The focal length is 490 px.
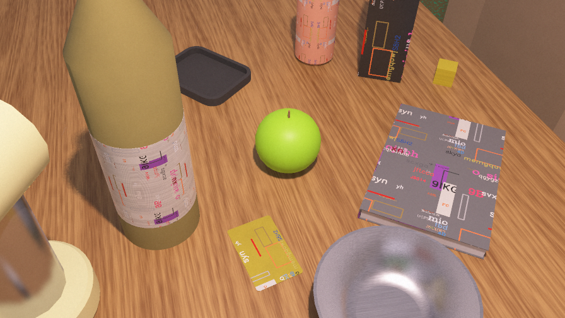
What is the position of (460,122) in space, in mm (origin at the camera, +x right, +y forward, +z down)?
(245, 677, -50)

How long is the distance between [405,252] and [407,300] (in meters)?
0.049

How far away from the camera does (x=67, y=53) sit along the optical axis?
1.269 feet

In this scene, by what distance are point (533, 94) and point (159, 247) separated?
35.22 inches

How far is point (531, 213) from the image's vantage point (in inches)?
23.20

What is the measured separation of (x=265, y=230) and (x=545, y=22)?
0.791 meters

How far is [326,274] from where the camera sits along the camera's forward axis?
486 mm

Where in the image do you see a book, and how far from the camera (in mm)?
(437,179), 601 mm

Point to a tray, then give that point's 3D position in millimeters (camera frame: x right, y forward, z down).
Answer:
[210, 76], at (-112, 767, -129)

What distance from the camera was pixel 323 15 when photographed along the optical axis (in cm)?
73.0

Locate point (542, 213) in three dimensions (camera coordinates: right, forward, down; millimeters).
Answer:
(311, 590, 65)

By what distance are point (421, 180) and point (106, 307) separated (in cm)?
38.2

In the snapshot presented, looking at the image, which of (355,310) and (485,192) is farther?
(485,192)

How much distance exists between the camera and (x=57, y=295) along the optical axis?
1.499 ft

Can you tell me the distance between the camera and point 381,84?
764 millimetres

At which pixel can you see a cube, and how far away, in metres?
(445,72), 0.749 metres

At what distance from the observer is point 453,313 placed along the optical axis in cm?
47.5

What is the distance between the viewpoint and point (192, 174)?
51.7cm

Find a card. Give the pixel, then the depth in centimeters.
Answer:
(264, 253), 54.1 centimeters

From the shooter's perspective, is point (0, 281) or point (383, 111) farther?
point (383, 111)

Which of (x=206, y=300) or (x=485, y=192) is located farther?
(x=485, y=192)
